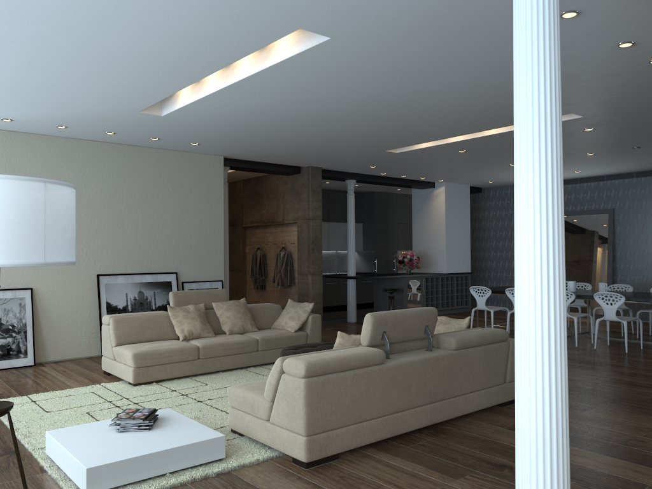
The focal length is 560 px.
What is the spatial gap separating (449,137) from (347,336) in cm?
433

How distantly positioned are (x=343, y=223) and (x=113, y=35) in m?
10.5

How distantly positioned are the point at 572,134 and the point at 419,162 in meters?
2.80

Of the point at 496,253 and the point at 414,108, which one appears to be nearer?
the point at 414,108

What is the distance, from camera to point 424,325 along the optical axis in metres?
4.67

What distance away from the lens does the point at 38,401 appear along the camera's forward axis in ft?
17.6

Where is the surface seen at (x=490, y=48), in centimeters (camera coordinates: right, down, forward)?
(129, -153, 442)

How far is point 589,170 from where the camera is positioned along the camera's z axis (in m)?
11.1

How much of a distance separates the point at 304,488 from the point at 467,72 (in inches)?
144

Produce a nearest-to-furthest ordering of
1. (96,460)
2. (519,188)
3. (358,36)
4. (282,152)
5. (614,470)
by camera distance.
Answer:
(519,188) < (96,460) < (614,470) < (358,36) < (282,152)

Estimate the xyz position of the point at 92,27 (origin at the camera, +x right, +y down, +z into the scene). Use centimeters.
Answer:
(-164, -152, 396)

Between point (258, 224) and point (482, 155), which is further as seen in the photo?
point (258, 224)

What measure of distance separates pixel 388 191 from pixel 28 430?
36.8 feet

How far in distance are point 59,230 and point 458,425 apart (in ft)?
11.3

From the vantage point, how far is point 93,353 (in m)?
7.79

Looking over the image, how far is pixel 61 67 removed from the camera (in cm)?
478

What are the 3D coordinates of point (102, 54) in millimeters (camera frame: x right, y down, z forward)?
(-1773, -1510, 4486)

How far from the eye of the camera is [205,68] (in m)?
4.84

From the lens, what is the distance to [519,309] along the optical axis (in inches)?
78.7

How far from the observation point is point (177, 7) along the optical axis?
3649mm

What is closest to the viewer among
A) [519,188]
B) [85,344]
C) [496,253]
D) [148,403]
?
[519,188]

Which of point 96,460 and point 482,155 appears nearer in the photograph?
point 96,460

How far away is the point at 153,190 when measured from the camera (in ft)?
27.5
